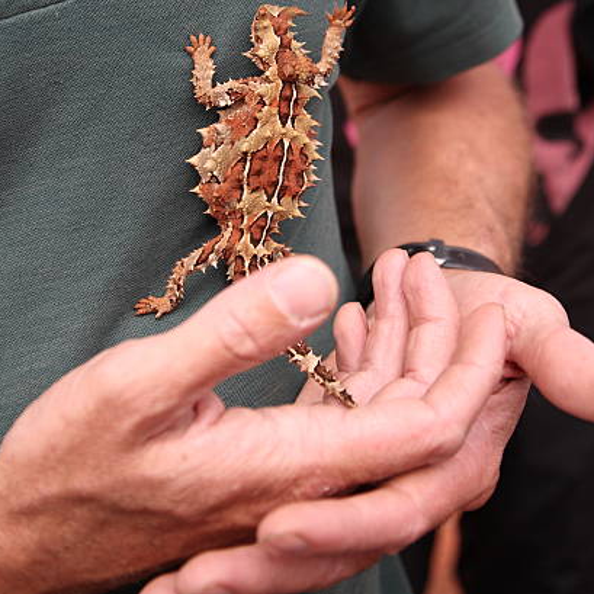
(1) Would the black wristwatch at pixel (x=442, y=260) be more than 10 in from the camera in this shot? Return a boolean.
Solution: True
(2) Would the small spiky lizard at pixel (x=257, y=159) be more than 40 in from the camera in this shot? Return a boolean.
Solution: False
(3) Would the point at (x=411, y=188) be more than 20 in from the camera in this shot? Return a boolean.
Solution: True
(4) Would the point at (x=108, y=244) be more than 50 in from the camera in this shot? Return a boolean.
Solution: False
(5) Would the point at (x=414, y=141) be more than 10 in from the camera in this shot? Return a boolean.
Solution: True
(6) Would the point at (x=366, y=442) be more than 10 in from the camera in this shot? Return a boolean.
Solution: True
